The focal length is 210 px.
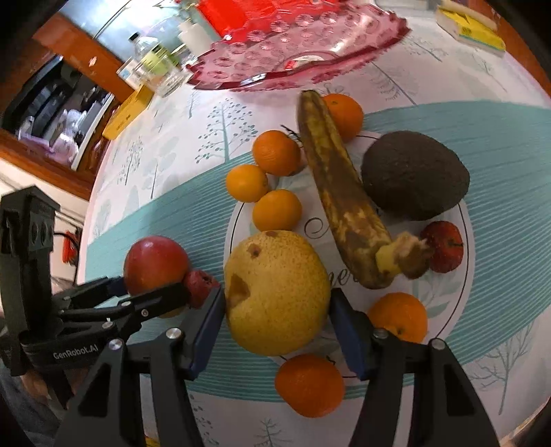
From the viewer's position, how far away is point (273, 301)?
9.7cm

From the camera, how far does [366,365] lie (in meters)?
0.061

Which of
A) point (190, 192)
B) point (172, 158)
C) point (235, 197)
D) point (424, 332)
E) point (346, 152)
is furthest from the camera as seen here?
point (172, 158)

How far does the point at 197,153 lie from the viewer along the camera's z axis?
9.22 inches

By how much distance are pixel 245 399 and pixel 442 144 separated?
23.7 centimetres

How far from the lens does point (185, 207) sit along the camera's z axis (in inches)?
8.46

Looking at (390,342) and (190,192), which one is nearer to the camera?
(390,342)

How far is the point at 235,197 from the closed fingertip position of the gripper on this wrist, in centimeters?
8.7

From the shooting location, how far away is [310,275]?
0.104 metres

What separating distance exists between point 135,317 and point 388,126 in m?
0.249

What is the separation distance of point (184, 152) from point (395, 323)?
290mm

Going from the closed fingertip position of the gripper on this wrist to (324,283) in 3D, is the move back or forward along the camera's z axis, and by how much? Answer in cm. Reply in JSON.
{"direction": "back", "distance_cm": 2.2}

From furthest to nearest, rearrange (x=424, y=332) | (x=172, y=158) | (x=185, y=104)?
(x=185, y=104)
(x=172, y=158)
(x=424, y=332)

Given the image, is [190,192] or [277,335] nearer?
[277,335]

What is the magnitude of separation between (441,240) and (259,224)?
0.123m

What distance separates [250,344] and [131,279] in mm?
109

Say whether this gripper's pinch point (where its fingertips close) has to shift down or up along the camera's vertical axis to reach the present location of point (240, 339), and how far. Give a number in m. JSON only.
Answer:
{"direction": "down", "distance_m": 0.018}

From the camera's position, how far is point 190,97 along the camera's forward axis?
0.302m

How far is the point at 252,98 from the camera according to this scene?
22.8 cm

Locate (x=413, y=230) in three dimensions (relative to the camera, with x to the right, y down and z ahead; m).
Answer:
(0.097, -0.004, 0.127)

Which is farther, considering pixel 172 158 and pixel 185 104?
pixel 185 104

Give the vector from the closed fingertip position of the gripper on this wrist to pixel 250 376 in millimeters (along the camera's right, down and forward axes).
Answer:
(-22, 76, 12)

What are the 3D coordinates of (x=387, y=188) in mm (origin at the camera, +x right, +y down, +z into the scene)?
(62, -27, 104)

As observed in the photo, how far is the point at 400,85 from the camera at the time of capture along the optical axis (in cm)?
15.6

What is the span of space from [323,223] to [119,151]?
20.51 inches

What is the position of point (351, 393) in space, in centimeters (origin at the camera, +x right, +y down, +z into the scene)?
(5.4, 11.1, 11.2)

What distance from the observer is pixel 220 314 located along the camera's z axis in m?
0.104
